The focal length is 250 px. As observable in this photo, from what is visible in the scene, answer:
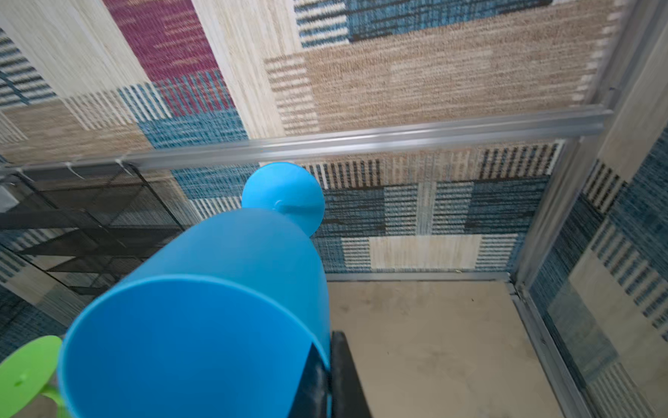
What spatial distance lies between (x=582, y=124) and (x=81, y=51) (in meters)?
0.765

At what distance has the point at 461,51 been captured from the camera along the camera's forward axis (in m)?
0.363

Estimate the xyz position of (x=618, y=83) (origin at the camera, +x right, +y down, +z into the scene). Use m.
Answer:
(0.372, -0.155, 0.340)

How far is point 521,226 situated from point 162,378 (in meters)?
0.653

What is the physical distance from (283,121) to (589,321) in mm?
623

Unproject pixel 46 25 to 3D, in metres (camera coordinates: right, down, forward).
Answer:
(-0.449, -0.268, 0.383)

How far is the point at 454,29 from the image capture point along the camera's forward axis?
1.138 feet

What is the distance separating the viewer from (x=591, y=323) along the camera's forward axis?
44.4 centimetres

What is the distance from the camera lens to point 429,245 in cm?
62.3

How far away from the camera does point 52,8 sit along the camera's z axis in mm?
365

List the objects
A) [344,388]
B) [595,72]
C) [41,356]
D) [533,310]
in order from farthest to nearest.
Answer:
[533,310] → [595,72] → [41,356] → [344,388]

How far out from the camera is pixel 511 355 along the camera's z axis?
1.633 ft

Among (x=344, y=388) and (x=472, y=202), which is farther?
(x=472, y=202)

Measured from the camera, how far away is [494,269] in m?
0.643

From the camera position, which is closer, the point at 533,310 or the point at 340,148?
the point at 340,148

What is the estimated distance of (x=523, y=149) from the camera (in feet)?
1.480

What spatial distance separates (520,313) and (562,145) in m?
0.329

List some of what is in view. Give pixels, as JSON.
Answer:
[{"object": "blue wine glass", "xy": [205, 315]}]
